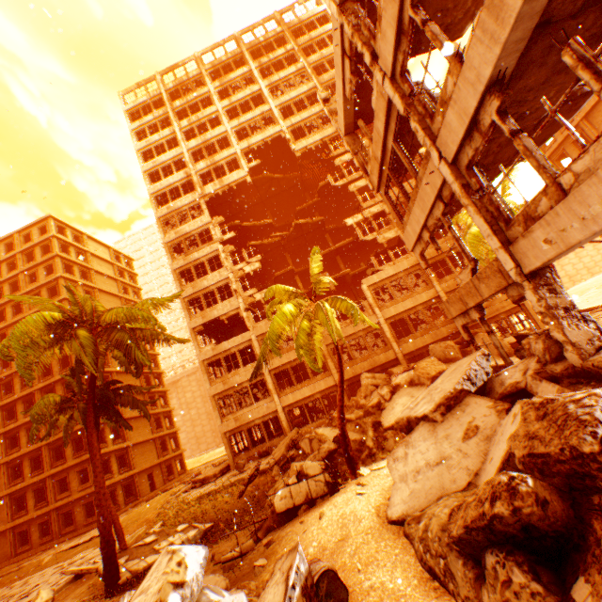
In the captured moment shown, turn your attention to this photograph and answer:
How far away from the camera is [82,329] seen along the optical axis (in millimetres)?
12977

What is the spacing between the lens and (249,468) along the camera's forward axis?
63.2 feet

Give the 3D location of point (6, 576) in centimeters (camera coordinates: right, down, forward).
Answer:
(-2295, 2141, 2342)

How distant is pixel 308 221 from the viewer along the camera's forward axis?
3028 centimetres

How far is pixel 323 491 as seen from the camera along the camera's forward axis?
29.7 feet

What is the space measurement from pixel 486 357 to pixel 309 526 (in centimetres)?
656

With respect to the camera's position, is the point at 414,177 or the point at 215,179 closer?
the point at 414,177

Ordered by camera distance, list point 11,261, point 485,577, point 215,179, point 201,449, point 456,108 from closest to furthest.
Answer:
point 485,577, point 456,108, point 215,179, point 11,261, point 201,449

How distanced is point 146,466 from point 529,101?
44.6 metres

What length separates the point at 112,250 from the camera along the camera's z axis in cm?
4850

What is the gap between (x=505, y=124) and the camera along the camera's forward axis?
5227mm

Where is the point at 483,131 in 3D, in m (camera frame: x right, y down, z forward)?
(3.50, -3.25, 5.77)

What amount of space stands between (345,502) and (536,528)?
5775 mm

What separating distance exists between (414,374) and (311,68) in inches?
1258

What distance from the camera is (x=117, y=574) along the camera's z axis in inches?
412

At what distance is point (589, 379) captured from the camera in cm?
563

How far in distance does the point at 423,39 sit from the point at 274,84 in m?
29.4

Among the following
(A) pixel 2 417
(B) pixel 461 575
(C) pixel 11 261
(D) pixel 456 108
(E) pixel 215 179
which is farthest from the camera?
(C) pixel 11 261

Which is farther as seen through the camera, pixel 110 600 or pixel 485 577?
pixel 110 600

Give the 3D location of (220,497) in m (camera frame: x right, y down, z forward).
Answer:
(-4.22, 10.29, 15.80)

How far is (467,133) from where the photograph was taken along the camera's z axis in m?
6.16

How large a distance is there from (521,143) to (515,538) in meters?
5.71

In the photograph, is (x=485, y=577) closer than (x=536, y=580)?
No
